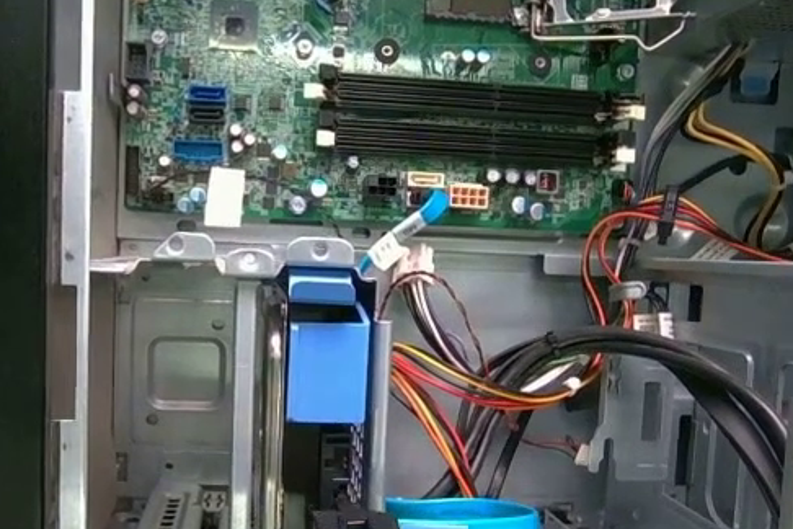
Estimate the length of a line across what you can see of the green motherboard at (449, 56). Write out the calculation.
Physical span ~ 24.2 cm
Endpoints: (124, 48), (634, 62)
Span in pixels = sqrt((634 - 124)**2 + (62 - 48)**2) = 510 px
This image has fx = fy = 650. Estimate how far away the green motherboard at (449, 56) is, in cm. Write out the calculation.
Depth = focal length * physical span / span in pixels = 650 * 24.2 / 510 = 30.8 cm
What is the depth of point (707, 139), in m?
0.281
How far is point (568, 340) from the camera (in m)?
0.272
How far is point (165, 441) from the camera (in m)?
0.318
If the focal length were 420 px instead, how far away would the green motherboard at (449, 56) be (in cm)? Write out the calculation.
Depth = focal length * physical span / span in pixels = 420 * 24.2 / 510 = 19.9 cm
